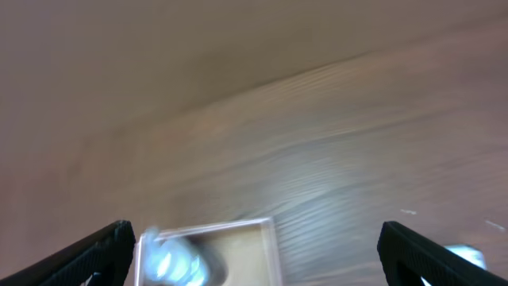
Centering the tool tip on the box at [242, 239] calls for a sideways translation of 17 mm to the left.
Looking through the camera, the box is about 434 mm away.
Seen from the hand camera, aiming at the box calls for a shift down.
